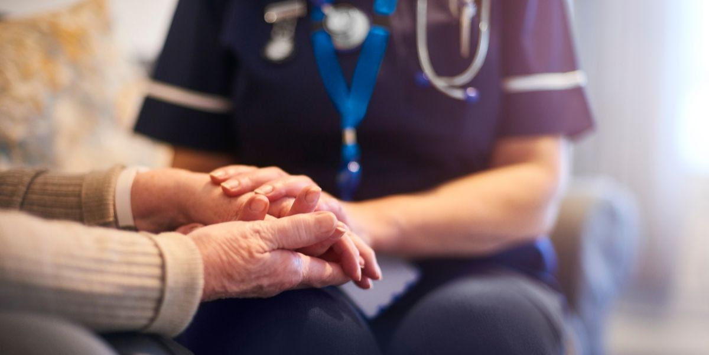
* **length of the ribbed sweater cuff at pixel <178, 283> (centimetres):** 9.0
